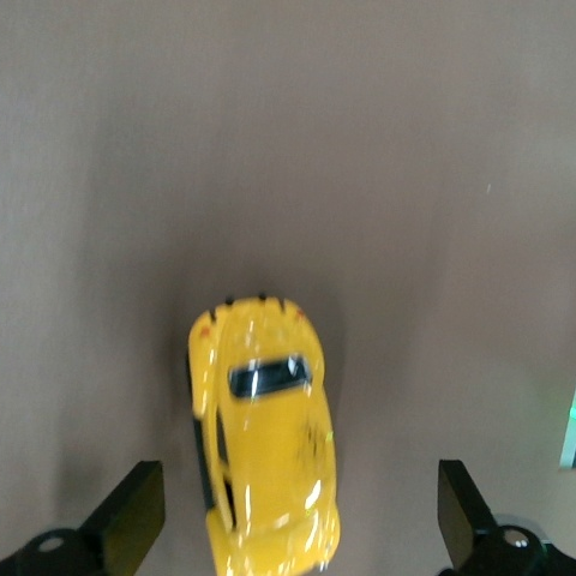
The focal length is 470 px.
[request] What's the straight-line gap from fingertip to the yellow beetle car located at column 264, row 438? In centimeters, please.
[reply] approx 3.3 centimeters
